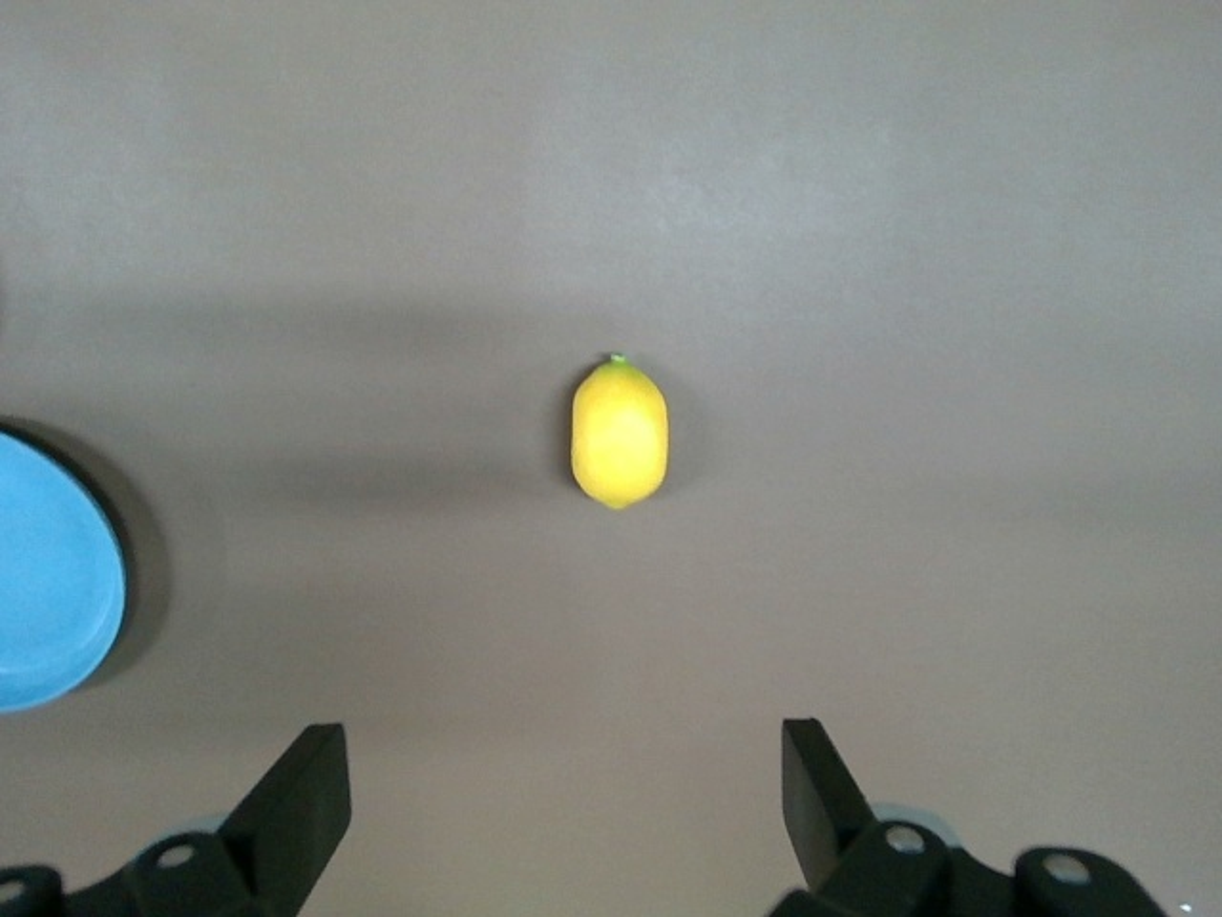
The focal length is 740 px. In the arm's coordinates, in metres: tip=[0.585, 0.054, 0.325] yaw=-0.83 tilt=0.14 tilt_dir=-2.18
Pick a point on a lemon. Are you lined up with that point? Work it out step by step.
Lemon: pixel (621, 436)
Going straight down, the gripper lands at: (577, 445)
Error right in the picture ≈ 0.025 m
Error up in the picture ≈ 0.007 m
Picture right, in the arm's axes = (cos(yaw), sin(yaw)) = (cos(-0.83), sin(-0.83)) = (0.675, -0.738)
Picture up, in the arm's axes = (-sin(yaw), cos(yaw)) = (0.738, 0.675)
Move = error right · picture right + error up · picture up = 0.025 · (0.675, -0.738) + 0.007 · (0.738, 0.675) = (0.022, -0.014) m
Target = tip + move = (0.585, 0.054) + (0.022, -0.014) = (0.607, 0.040) m
Length of the move = √(0.022² + (-0.014)²) = 0.026 m
Lined up (within 0.02 m)? 0.026 ≥ 0.02, so no
